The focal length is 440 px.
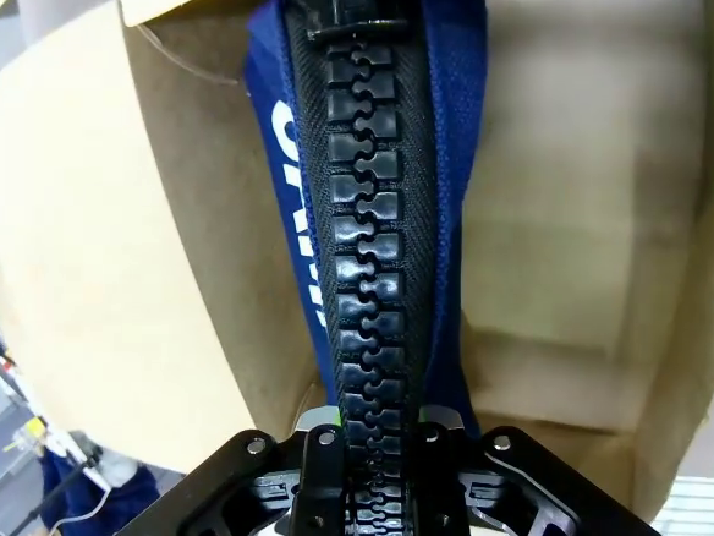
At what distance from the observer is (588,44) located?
0.136 m

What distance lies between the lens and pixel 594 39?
134mm

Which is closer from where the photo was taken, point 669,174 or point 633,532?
point 633,532

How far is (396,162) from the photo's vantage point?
76 millimetres

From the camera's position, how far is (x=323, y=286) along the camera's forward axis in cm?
8.7

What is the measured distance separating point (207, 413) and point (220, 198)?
107mm

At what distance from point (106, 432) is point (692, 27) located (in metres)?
0.373

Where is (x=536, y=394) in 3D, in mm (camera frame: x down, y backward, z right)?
(69, -225, 98)

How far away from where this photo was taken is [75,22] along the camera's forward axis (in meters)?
0.121

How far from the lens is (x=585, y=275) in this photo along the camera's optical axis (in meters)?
0.182

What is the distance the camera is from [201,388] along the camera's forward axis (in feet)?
0.645

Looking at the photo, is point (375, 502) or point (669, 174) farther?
point (669, 174)

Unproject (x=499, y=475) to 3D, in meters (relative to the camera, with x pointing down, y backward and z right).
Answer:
(0.048, -0.092, 0.033)

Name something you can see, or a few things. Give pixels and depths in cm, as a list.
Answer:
- navy pouch (369, 215): 8.0 cm

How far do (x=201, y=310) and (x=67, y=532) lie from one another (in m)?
2.377

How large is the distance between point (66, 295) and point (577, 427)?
288mm

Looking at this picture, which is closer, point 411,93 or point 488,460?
point 411,93

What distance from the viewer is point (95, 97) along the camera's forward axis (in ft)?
0.442
